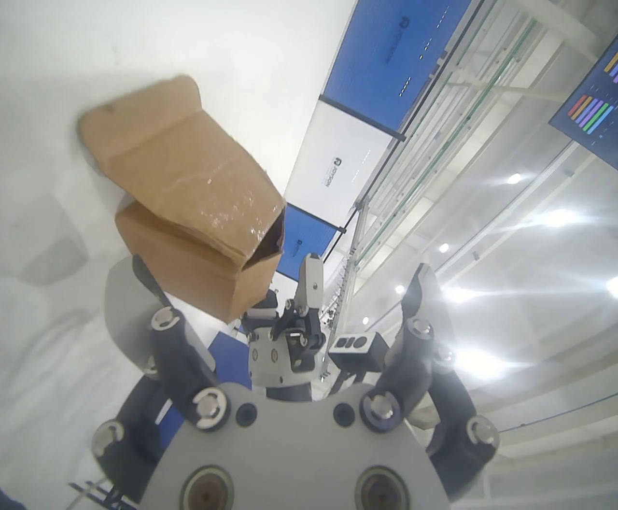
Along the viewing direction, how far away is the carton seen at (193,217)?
0.12 m.
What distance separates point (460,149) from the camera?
4.45 m.
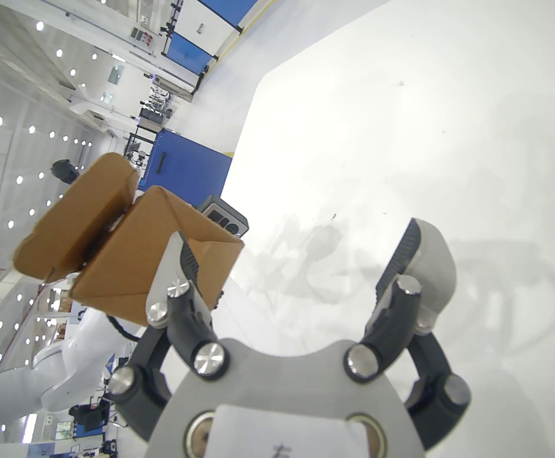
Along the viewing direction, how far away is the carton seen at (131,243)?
0.13 m.
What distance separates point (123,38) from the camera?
3.88 m.
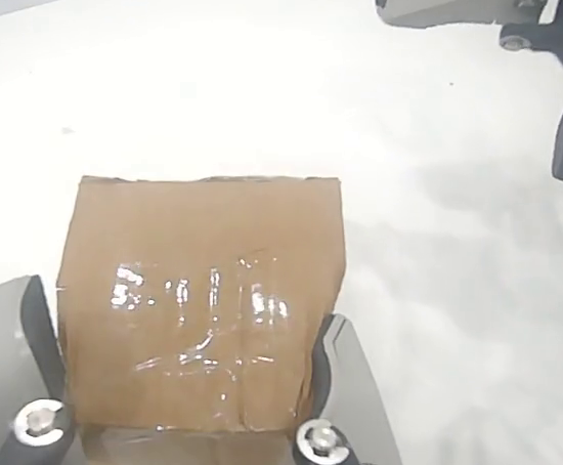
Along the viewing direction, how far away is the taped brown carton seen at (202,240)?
0.14 m.
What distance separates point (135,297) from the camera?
0.13 m.
